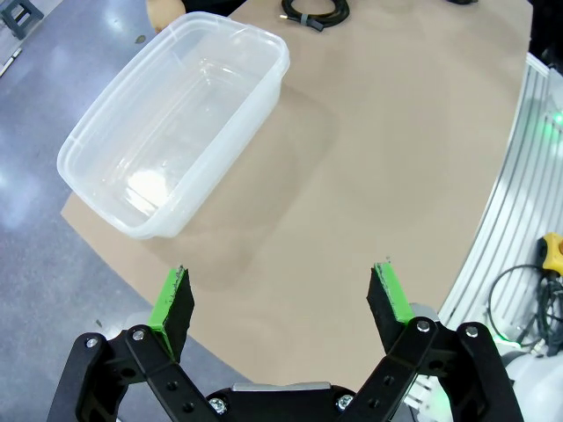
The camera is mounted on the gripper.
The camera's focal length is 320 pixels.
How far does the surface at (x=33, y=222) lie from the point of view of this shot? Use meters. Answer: 1.449 m
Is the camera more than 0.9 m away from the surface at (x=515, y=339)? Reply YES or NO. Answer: NO
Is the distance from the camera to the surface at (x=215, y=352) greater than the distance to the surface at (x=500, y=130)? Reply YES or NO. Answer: NO
